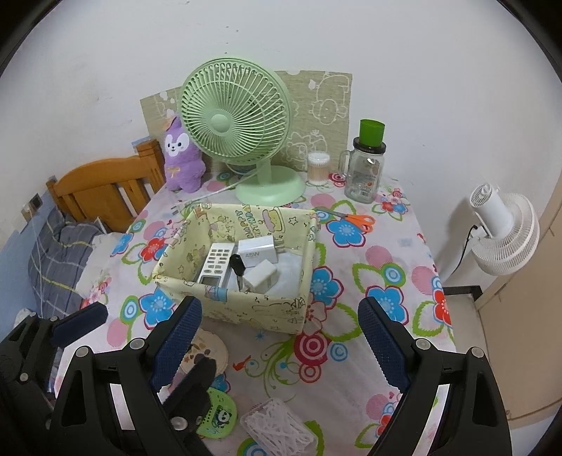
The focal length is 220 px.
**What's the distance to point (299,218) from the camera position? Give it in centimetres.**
32 cm

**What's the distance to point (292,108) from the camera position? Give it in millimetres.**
293 mm

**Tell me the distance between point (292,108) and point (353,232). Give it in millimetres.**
257 mm

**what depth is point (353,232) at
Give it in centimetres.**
41 cm

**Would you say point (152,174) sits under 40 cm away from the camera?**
No

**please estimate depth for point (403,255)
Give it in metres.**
0.36 m

